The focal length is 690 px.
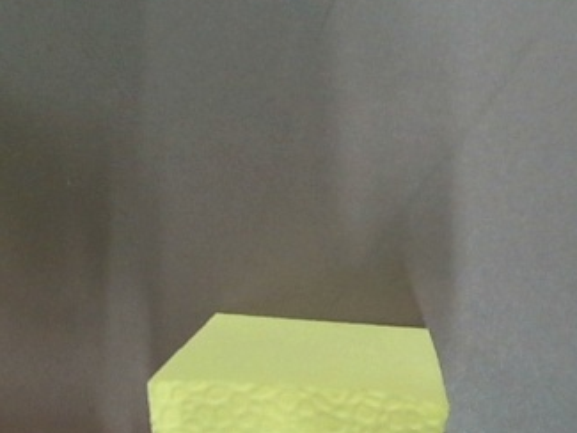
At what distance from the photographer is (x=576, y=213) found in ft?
0.604

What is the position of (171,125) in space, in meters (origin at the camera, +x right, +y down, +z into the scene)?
(-0.031, -0.025, 0.191)

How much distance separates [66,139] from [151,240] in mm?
36

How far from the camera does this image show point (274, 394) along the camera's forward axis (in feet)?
0.442

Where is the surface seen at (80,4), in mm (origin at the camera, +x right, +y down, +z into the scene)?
(-55, -57, 191)

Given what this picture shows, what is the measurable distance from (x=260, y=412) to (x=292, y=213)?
0.222 ft

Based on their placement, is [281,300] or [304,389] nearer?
[304,389]

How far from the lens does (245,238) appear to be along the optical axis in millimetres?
192

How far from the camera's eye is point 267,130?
0.189 meters

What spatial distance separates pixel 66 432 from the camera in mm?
200

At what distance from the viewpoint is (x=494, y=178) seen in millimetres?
185

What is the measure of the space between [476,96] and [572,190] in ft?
0.122

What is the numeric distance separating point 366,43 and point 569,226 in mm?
75

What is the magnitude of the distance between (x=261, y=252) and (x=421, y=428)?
0.245 feet

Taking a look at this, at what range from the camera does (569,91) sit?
18.2 cm

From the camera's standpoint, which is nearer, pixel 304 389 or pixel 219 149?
pixel 304 389

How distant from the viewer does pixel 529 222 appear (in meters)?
0.185

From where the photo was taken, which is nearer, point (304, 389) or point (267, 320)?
point (304, 389)

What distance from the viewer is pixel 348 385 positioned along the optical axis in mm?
135

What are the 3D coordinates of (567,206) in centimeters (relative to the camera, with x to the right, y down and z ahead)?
(7.7, -0.3, 18.4)
